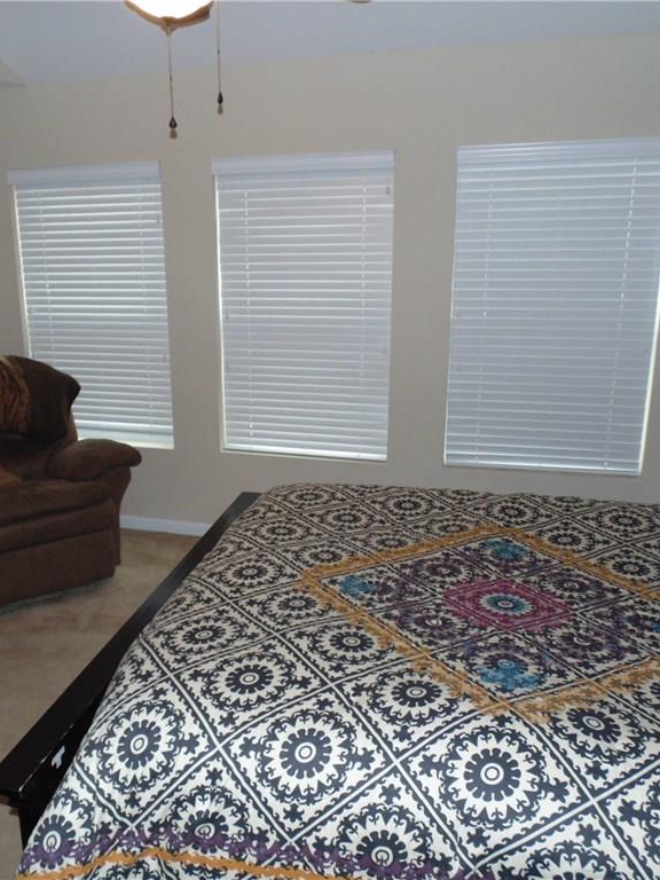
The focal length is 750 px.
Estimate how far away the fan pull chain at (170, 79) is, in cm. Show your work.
Edge pixels: (171, 31), (173, 139)
Physical size ~ 28.9 cm
Apparent size = sqrt((173 - 171)**2 + (139 - 31)**2) = 108 px
Distance = focal length * physical size / apparent size = 750 * 28.9 / 108 = 200.7 cm
